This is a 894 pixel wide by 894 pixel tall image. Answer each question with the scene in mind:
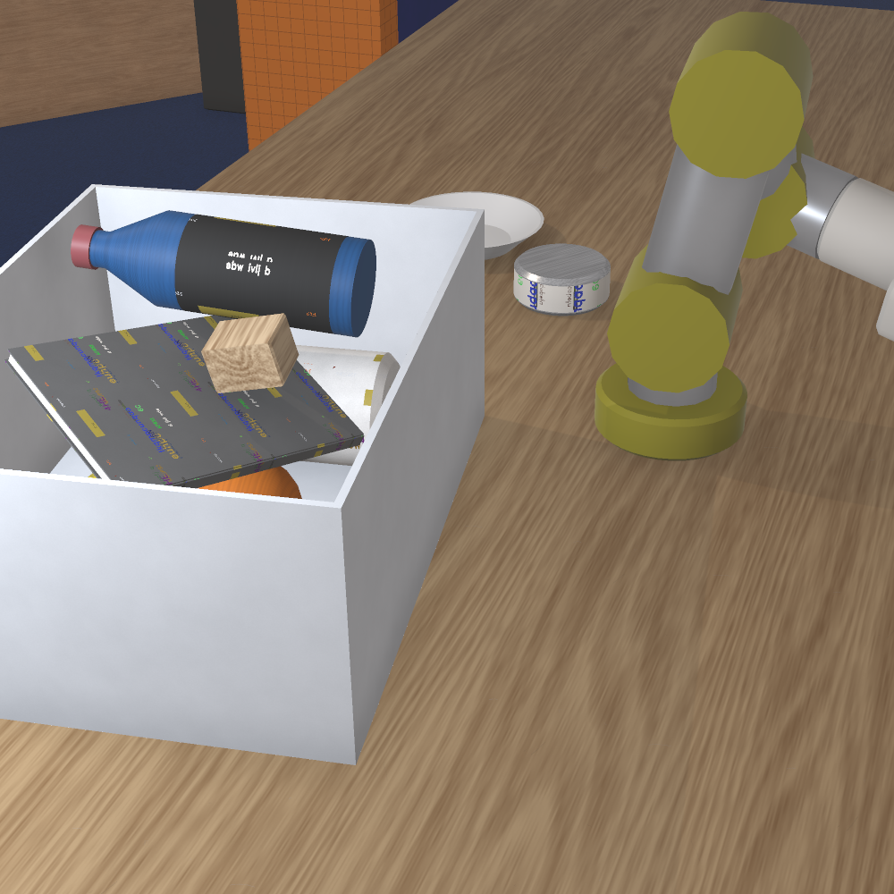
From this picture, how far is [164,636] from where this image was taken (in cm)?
83.3

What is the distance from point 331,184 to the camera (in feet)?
5.31

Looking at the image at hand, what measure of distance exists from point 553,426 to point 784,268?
368 millimetres

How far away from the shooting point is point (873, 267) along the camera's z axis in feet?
3.60

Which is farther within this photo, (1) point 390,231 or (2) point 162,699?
(1) point 390,231

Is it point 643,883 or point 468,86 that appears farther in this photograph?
point 468,86

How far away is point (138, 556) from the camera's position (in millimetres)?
808

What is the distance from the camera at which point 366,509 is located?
0.82 meters

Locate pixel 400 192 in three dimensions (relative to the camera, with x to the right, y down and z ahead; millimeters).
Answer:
(-49, -264, 1595)

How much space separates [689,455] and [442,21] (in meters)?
1.21

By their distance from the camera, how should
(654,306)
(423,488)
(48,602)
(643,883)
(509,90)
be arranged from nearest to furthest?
(643,883) → (48,602) → (423,488) → (654,306) → (509,90)

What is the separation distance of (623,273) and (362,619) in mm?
665

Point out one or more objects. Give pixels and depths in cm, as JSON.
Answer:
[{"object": "book", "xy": [174, 408], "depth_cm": 96.6}, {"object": "bottle", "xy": [239, 268], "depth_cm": 102.5}]

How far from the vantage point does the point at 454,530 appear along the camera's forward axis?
1.05m

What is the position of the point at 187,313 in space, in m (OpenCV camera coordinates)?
(-0.201, -0.104, 1.191)

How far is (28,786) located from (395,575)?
238 millimetres

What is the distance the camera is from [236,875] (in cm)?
78.4

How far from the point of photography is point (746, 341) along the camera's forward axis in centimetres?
129.3
